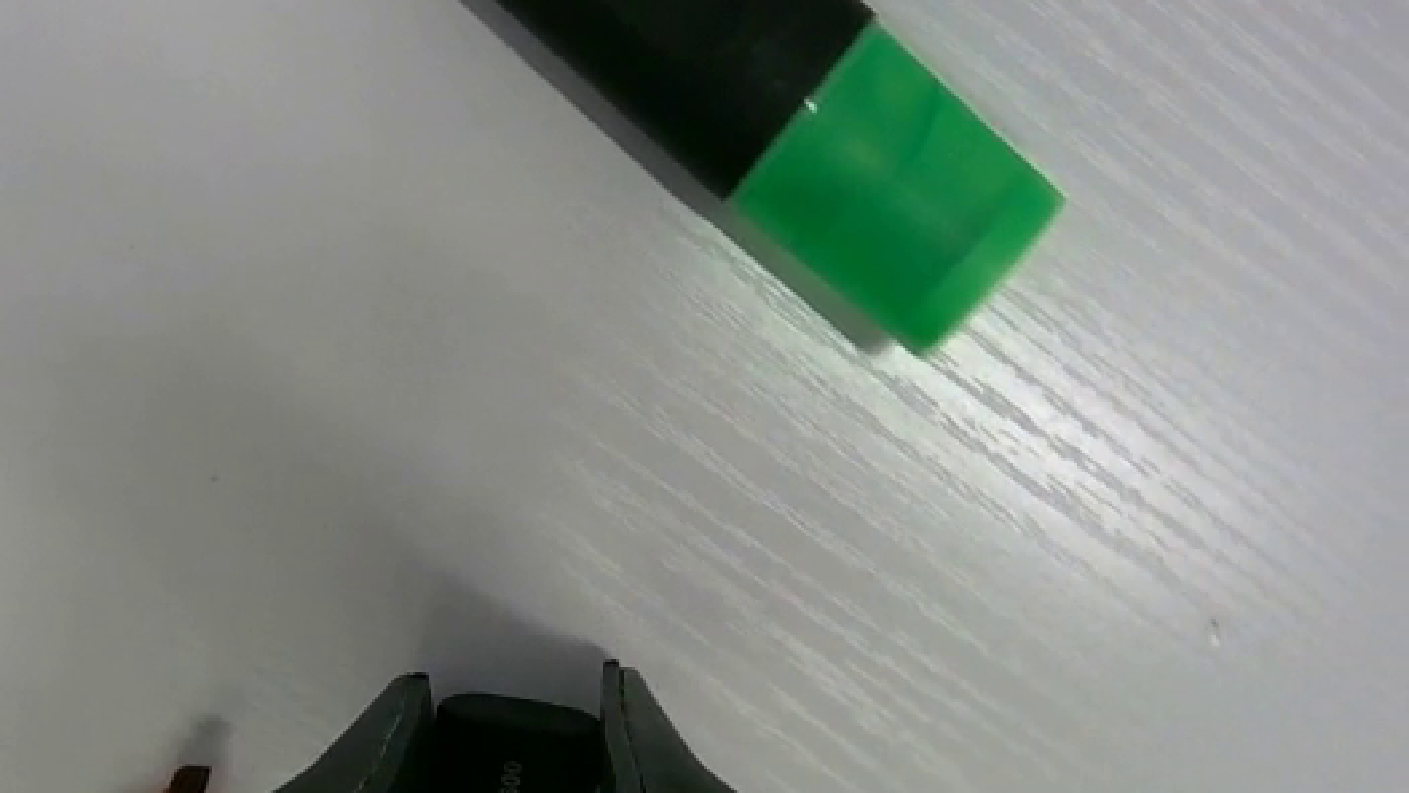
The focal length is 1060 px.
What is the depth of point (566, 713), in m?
0.14
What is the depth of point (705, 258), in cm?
13.9
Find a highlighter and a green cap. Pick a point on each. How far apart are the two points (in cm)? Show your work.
Highlighter: pixel (727, 46), depth ~ 11.9 cm
Green cap: pixel (887, 186), depth ~ 12.2 cm
Difference across the image ~ 2.4 cm
Depth difference = 12.2 - 11.9 = 0.3 cm
Straight-line distance = sqrt(difference across the image**2 + depth difference**2) = sqrt(2.4**2 + 0.3**2) = 2.4 cm
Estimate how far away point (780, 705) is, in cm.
15.1
